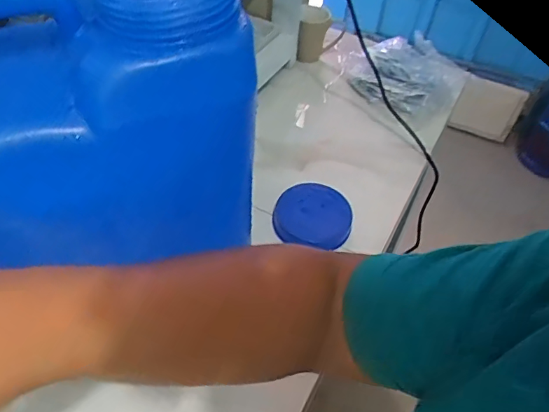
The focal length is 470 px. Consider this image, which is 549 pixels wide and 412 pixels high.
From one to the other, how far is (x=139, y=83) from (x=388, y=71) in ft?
2.291

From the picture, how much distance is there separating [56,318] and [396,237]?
0.815 metres

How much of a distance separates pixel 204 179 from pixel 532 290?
0.292m

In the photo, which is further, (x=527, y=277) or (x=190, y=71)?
(x=190, y=71)

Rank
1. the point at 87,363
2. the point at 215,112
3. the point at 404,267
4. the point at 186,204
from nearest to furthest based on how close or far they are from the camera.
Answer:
the point at 87,363 → the point at 404,267 → the point at 215,112 → the point at 186,204

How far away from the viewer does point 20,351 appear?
188mm

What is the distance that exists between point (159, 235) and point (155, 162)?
7.7cm

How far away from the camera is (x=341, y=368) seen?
1.179 feet

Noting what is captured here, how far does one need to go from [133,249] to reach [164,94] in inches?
6.15

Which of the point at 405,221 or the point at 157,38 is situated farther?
the point at 405,221

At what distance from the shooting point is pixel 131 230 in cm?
44.0

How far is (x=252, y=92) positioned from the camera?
16.06 inches

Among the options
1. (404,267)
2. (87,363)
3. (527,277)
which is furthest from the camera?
(404,267)

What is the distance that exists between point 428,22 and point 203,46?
1397 millimetres

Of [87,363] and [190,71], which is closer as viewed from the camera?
[87,363]

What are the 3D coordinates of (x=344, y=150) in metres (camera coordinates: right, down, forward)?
(0.127, -0.100, 0.865)

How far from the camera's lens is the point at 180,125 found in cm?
40.2

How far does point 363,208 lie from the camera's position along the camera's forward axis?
0.894m

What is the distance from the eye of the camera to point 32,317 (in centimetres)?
19.5

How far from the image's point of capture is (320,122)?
1031 mm

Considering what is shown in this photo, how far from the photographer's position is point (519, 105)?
248.3 centimetres

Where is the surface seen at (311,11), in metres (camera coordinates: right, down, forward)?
(0.080, -0.422, 1.031)

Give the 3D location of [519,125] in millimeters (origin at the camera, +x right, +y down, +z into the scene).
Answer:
(1122, -366, 2168)
